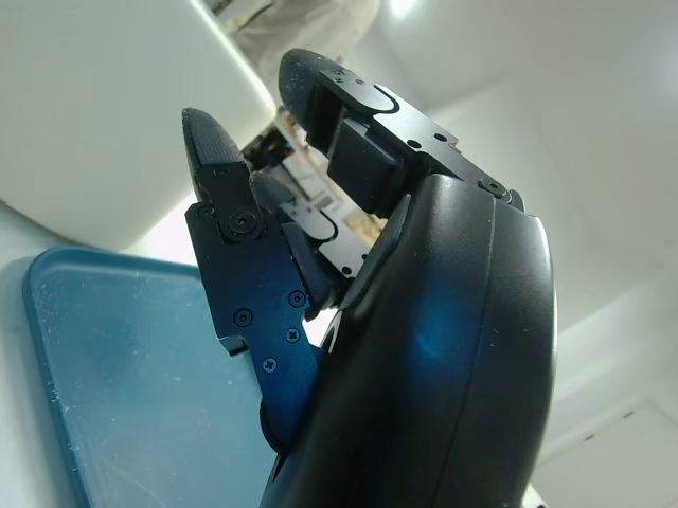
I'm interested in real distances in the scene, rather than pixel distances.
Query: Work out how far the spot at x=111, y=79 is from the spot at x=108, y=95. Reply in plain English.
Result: A string stretched from the spot at x=111, y=79 to the spot at x=108, y=95 would measure 9 mm.
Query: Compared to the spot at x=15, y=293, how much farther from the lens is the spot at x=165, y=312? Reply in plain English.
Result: The depth of the spot at x=165, y=312 exceeds that of the spot at x=15, y=293 by 75 mm.
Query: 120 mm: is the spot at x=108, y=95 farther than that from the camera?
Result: yes
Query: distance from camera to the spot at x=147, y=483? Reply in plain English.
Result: The distance from the camera to the spot at x=147, y=483 is 159 mm.
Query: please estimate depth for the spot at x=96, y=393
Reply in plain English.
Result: In camera coordinates, the spot at x=96, y=393 has a depth of 166 mm.
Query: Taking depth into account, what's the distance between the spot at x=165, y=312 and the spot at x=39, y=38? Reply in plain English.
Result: The real-world distance between the spot at x=165, y=312 and the spot at x=39, y=38 is approximately 177 mm.
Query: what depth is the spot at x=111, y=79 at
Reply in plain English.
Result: From the lens, the spot at x=111, y=79 is about 178 mm away.
